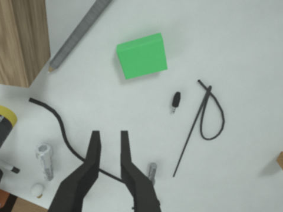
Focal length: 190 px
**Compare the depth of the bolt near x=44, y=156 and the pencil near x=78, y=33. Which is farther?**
bolt

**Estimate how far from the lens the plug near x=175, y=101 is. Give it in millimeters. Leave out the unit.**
241

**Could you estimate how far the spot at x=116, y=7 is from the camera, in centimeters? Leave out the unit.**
17.3

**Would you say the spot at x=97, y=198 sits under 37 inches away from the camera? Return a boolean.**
True

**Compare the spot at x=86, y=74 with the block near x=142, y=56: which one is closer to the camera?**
block near x=142, y=56

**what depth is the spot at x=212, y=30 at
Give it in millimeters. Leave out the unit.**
195

